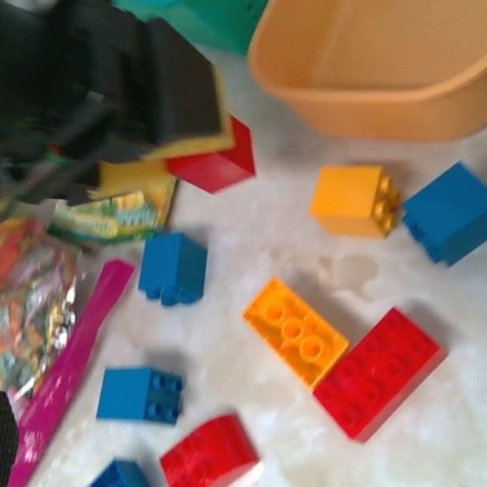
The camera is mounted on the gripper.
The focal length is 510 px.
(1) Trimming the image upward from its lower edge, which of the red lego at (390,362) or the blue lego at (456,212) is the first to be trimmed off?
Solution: the red lego
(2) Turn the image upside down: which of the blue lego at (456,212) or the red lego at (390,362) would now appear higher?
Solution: the red lego
